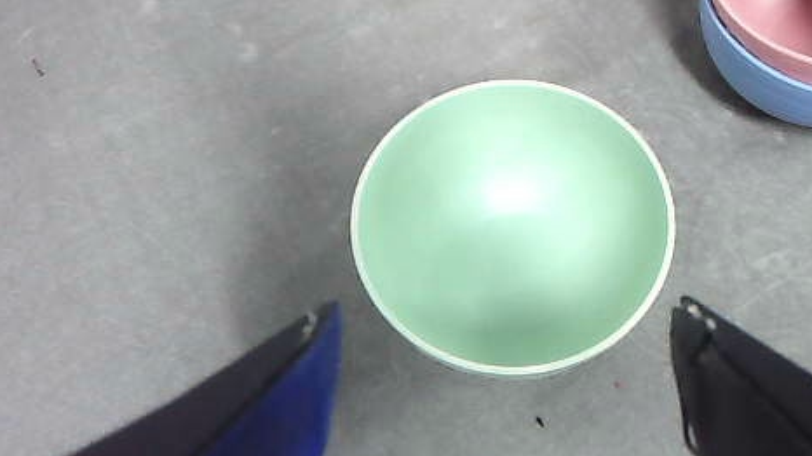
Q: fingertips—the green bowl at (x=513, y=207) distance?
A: 30.6 cm
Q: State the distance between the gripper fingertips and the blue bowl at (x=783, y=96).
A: 32.7 cm
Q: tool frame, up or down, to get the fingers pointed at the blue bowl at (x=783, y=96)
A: down
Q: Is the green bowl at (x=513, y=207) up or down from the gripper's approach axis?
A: down
